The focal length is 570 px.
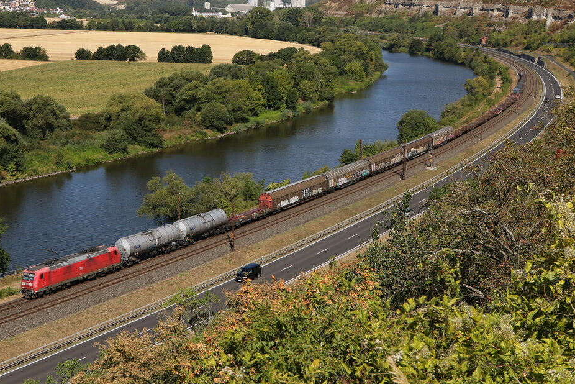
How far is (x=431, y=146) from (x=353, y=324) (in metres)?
65.5

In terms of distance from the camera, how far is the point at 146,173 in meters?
74.0

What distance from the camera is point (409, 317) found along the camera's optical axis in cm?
1400

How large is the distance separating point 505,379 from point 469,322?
1665mm

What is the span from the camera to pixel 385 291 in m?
26.3

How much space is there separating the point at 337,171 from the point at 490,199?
37674 millimetres

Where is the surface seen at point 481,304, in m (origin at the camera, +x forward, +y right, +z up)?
(20.59, 6.83, -3.94)

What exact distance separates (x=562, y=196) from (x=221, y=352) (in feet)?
32.6

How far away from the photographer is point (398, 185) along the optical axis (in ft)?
210

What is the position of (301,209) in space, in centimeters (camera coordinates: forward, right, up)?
(5712, 137, -175)

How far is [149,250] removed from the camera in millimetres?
45452

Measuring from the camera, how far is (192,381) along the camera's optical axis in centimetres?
1631

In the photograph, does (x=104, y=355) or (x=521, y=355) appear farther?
(x=104, y=355)

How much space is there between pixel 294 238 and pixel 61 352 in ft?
73.5

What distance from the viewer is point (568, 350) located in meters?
10.9

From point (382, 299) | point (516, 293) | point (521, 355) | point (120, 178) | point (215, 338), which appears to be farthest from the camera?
point (120, 178)

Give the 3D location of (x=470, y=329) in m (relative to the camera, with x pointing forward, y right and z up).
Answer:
(11.90, 3.73, -2.78)

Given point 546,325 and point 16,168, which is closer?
point 546,325

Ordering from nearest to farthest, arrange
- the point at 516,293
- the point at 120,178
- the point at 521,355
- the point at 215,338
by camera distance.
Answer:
1. the point at 521,355
2. the point at 516,293
3. the point at 215,338
4. the point at 120,178

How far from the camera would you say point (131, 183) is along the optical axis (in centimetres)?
6995

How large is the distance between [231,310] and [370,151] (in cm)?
5301

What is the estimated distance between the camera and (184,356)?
22.4 metres

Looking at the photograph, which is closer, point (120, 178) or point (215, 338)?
point (215, 338)
